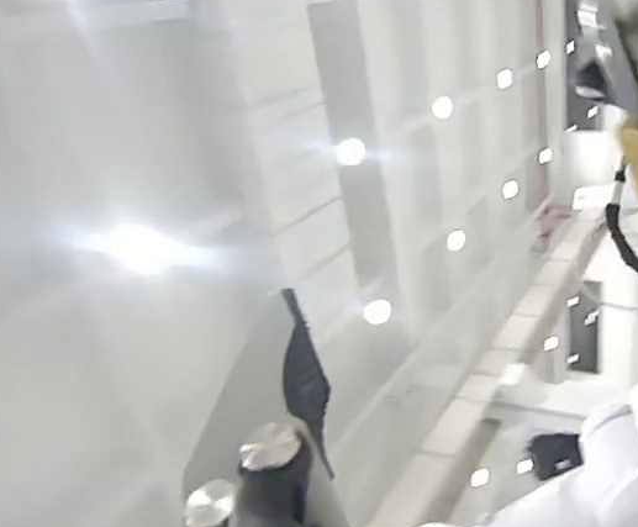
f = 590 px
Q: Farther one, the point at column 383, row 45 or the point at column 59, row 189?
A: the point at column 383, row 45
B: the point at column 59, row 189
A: A
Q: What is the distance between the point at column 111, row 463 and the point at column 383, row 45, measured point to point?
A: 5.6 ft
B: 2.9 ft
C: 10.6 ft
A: C
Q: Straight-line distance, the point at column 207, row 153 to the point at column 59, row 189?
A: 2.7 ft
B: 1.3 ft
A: A
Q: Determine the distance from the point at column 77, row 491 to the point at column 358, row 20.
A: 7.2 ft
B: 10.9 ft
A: B
